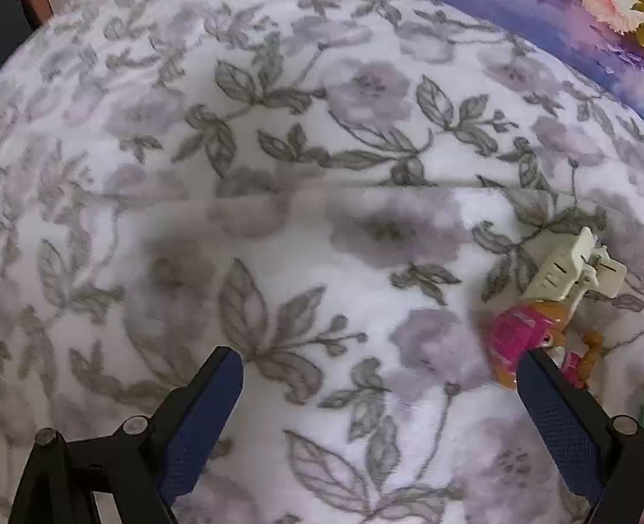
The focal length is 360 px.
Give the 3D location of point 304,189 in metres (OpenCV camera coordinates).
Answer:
(-0.011, -0.042, 0.207)

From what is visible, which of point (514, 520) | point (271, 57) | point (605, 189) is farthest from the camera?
point (271, 57)

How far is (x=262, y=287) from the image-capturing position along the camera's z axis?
0.19 meters

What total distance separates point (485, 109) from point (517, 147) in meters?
0.04

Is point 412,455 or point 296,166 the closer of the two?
point 412,455

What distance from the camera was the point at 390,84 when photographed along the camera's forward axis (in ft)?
0.76

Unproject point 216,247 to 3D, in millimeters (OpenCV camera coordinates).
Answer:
(-60, -8, 195)

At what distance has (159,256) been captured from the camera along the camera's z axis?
194 mm

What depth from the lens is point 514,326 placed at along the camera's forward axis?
5.79 inches

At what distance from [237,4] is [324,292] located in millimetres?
293

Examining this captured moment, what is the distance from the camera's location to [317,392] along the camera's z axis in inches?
6.73

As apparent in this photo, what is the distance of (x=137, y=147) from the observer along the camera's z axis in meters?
0.22

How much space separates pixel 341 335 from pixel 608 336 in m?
0.17

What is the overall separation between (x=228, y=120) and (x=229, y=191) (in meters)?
0.06

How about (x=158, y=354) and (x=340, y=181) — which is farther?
(x=340, y=181)

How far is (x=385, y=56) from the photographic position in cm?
24.3

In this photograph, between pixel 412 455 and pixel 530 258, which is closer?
pixel 412 455

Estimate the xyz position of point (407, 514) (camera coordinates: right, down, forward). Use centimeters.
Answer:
(3.8, 13.1, 14.7)

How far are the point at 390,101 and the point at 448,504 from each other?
254 millimetres

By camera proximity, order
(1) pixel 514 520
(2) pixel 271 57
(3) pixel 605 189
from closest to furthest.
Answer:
(1) pixel 514 520 → (3) pixel 605 189 → (2) pixel 271 57

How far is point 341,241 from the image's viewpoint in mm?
195

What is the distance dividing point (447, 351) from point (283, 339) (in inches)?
3.36

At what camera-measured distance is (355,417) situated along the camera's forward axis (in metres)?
0.17
